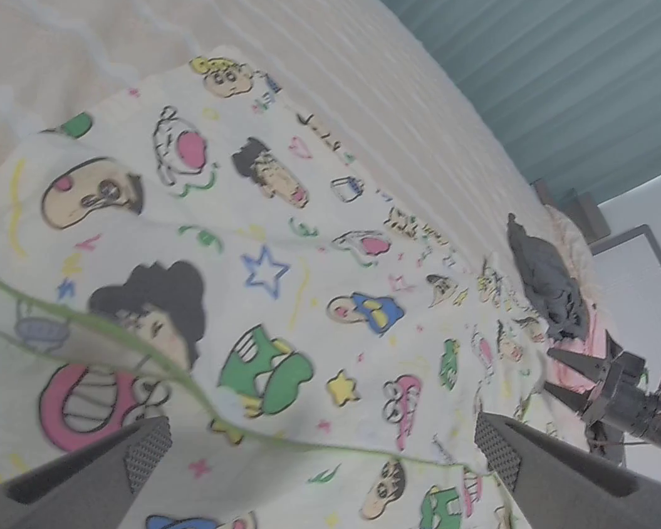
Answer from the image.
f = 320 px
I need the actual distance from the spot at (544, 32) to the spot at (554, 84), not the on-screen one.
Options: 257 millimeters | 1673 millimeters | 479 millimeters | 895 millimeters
257 millimeters
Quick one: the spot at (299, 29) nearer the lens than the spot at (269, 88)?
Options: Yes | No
No
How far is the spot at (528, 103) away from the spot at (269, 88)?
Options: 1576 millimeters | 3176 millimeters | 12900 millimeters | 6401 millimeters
1576 millimeters
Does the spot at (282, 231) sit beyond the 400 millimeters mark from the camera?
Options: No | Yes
No
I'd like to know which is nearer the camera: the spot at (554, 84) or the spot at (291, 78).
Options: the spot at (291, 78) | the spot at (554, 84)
the spot at (291, 78)
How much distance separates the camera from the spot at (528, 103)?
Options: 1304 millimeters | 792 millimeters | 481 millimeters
1304 millimeters
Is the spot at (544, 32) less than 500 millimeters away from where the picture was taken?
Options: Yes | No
No
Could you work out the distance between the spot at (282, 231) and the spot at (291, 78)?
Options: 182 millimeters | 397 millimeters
182 millimeters
